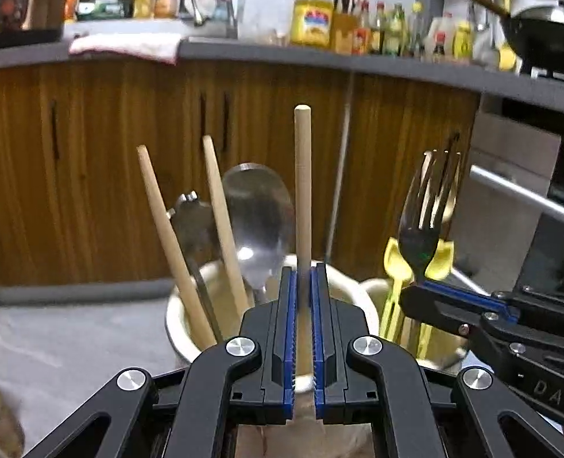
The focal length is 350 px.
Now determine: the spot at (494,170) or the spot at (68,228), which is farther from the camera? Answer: The spot at (68,228), it's more distant.
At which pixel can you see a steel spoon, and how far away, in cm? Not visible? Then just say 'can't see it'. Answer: (260,213), 15.3 cm
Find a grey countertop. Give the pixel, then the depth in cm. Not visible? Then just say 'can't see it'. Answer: (305,56), 87.5 cm
